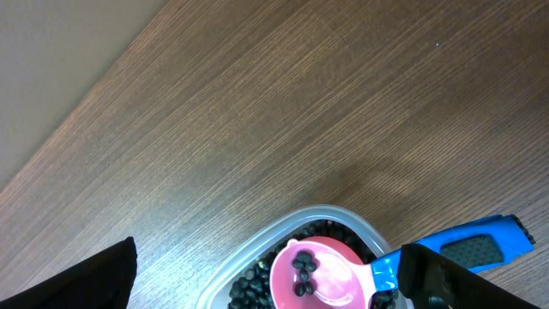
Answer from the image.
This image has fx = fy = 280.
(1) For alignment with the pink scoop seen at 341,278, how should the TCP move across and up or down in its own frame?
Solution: Aligning the claw with the pink scoop seen at 341,278 in gripper coordinates takes 4.9 centimetres to the right and 9.1 centimetres down.
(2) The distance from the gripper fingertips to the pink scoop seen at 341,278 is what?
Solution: The fingertips are 12.5 centimetres from the pink scoop seen at 341,278.
